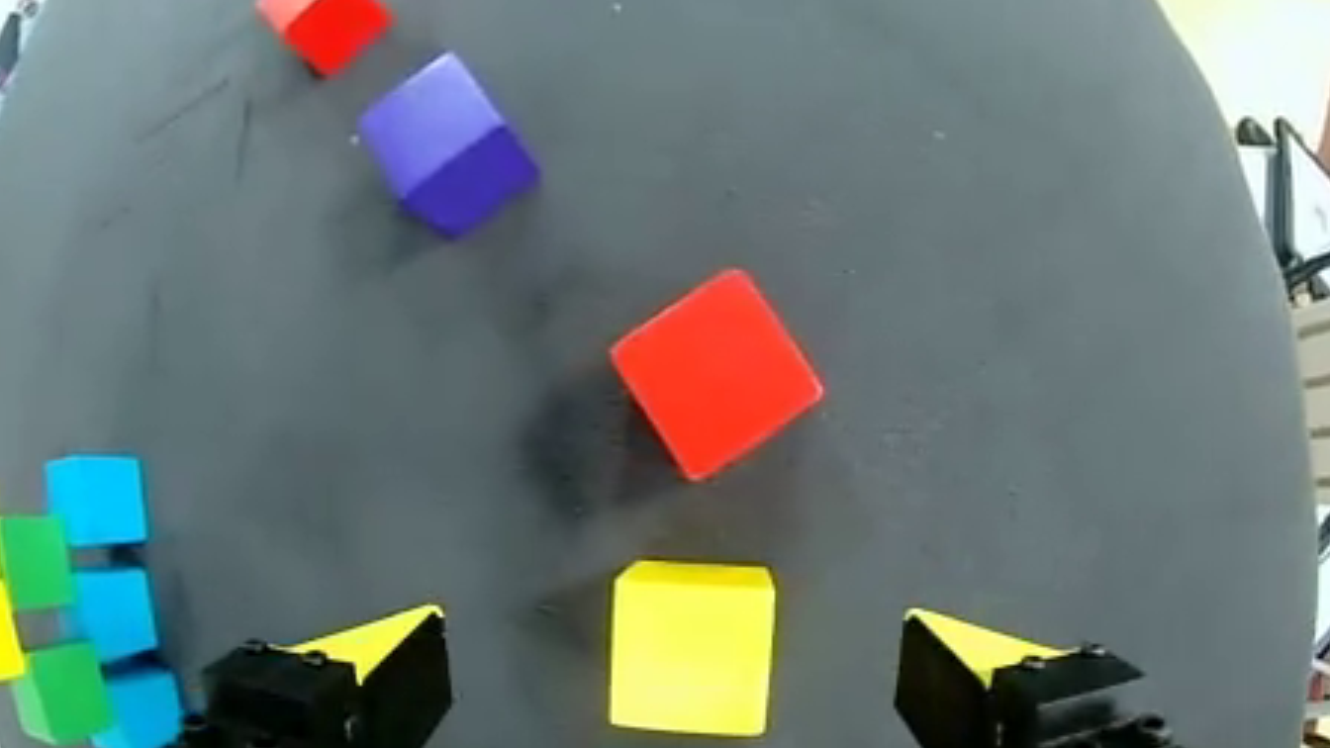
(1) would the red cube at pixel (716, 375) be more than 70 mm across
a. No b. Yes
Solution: a
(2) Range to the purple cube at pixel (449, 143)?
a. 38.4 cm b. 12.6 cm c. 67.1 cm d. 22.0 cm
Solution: b
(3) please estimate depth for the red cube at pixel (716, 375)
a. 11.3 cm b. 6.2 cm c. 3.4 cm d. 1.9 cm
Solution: a
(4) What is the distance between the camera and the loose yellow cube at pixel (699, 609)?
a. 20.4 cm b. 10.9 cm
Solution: b
